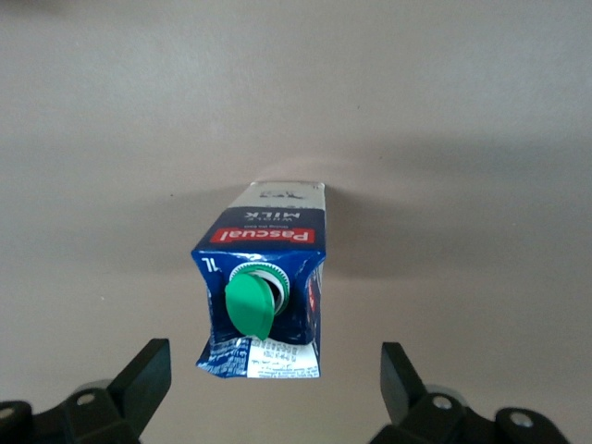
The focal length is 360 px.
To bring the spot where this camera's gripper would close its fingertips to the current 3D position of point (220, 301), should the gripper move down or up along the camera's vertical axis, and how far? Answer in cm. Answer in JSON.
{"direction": "up", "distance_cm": 2.3}

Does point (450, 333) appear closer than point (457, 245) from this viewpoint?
No

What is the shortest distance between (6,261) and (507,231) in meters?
0.555

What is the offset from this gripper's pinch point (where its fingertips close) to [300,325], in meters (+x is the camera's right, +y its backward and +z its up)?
(0.011, -0.025, 0.010)

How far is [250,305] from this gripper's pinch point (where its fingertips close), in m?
0.029

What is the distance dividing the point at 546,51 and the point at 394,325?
30.7 centimetres

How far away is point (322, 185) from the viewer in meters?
0.360

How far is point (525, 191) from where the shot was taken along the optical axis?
0.357 m

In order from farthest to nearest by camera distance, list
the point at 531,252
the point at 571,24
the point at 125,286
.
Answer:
the point at 125,286
the point at 531,252
the point at 571,24

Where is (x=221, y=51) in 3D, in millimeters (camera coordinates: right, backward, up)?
(-72, -330, 162)

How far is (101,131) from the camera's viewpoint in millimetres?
357

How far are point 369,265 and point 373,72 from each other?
195 mm

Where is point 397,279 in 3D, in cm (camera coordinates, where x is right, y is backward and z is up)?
(10.8, -39.4, -5.9)

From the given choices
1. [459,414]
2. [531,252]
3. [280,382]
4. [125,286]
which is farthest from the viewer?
[280,382]

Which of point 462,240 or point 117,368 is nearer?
point 462,240

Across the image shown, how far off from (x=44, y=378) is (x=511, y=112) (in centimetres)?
62.2

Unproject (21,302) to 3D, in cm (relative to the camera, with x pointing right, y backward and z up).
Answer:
(-33.0, -42.3, -9.1)

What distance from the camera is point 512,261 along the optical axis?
0.381 meters

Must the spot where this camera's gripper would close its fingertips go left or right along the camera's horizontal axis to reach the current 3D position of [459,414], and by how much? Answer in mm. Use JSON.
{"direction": "right", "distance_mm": 55}

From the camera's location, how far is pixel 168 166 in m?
0.365

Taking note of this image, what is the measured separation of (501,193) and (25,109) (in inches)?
19.06

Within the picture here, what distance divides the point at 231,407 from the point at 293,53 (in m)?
0.422

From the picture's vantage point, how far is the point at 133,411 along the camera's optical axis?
119 mm

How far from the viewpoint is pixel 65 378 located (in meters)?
0.457

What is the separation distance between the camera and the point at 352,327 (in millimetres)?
415

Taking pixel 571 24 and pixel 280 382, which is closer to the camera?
pixel 571 24

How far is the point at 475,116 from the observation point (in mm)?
338
